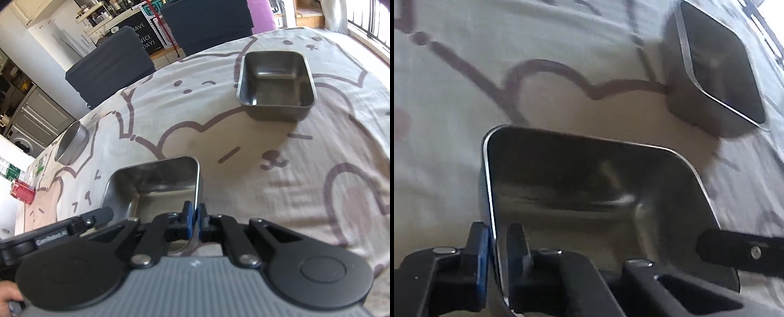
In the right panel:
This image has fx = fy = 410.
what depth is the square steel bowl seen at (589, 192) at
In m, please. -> About 0.234 m
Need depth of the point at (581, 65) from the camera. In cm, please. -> About 33.6 cm
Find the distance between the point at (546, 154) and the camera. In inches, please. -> About 8.2 in
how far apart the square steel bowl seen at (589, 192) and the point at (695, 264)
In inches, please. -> About 2.9 in
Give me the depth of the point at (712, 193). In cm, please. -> About 34.5 cm
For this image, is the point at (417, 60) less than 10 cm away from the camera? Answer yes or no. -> No
